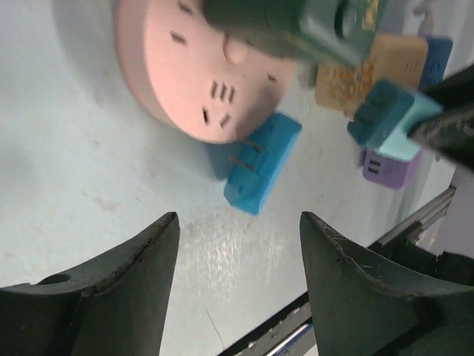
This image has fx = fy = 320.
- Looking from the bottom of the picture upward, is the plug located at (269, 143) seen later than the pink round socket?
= no
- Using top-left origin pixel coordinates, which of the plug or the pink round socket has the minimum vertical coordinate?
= the pink round socket
